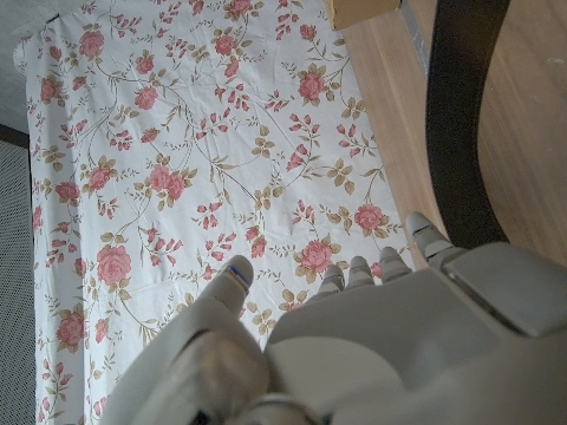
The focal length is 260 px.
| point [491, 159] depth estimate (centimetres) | 17.6 |
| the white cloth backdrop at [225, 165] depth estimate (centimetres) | 58.0 |
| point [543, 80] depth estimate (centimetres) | 12.4 |
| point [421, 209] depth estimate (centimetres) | 34.7 |
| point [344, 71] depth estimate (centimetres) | 55.4 |
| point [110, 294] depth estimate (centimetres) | 56.6 |
